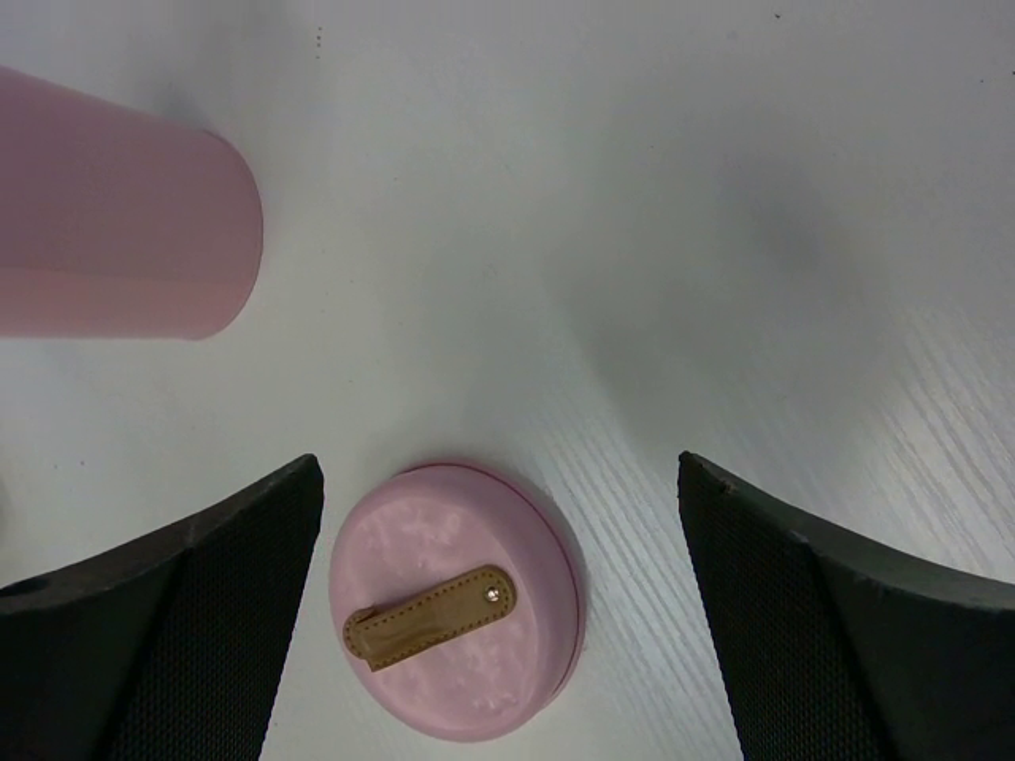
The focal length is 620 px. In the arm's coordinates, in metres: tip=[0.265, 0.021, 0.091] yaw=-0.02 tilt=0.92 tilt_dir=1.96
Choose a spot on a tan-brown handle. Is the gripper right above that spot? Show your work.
Tan-brown handle: at (478, 598)
Going straight down, the gripper lands at: (604, 429)
Gap right in the picture ~ -0.039 m
Gap up in the picture ~ -0.060 m
Picture right, in the arm's axes = (cos(yaw), sin(yaw)) = (cos(-0.02), sin(-0.02)) = (1.000, -0.020)
Picture up, in the arm's axes = (-sin(yaw), cos(yaw)) = (0.020, 1.000)
Move = gap right * picture right + gap up * picture up = -0.039 * (1.000, -0.020) + (-0.060) * (0.020, 1.000) = (-0.040, -0.059) m
Target = tip + move = (0.265, 0.021) + (-0.040, -0.059) = (0.225, -0.038) m
Length of the move = sqrt((-0.040)**2 + (-0.059)**2) = 0.071 m
Lined up (within 0.02 m)? 0.071 >= 0.02, so no
